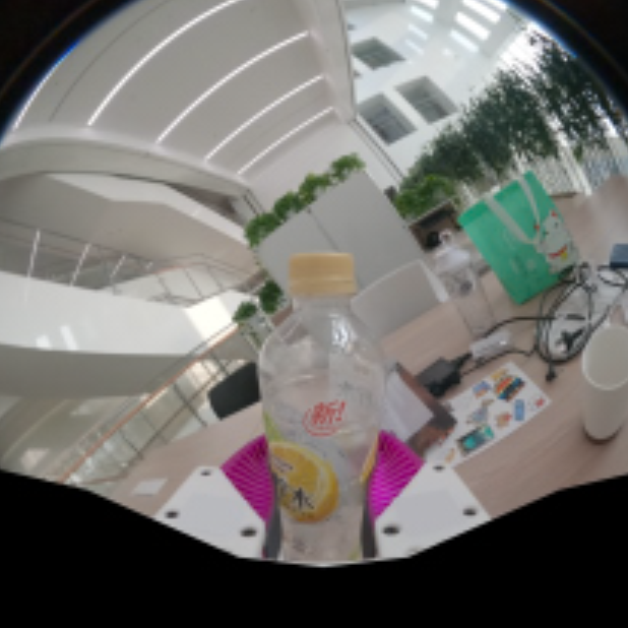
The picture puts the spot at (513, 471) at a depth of 0.21 m.
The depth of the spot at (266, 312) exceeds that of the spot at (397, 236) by 0.78 m.
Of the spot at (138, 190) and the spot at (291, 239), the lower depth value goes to the spot at (291, 239).
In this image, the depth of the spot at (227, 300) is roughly 5.70 m.
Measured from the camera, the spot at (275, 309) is 3.46 m away.
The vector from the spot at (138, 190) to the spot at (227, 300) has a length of 3.36 m.
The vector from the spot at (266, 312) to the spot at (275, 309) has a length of 0.13 m.
